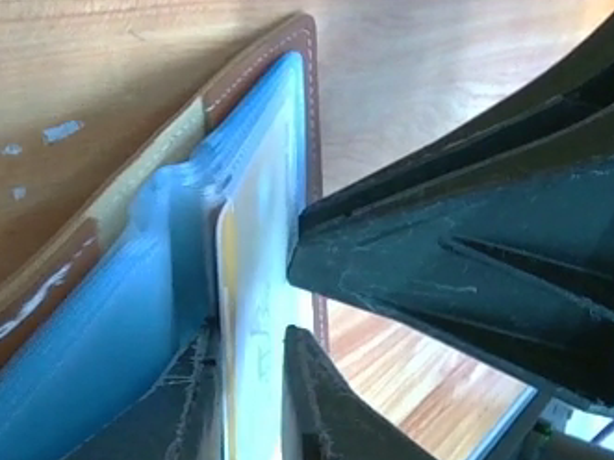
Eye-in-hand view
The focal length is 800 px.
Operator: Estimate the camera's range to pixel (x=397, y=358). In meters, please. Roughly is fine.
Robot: 0.30 meters, roughly.
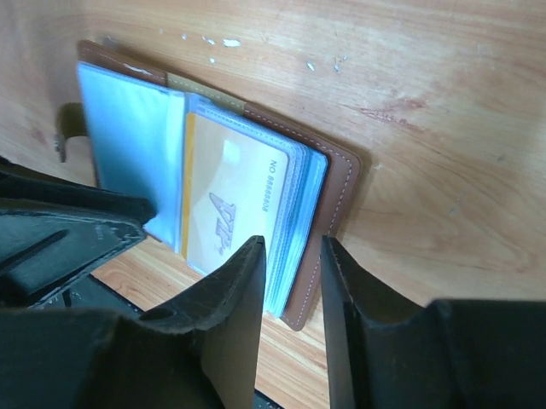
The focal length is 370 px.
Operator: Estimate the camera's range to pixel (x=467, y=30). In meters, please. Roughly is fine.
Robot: 0.10 meters, roughly.
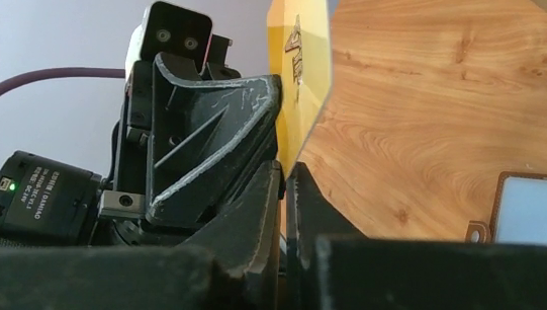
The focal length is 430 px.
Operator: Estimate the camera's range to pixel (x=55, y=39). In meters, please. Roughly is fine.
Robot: 0.62 meters, roughly.
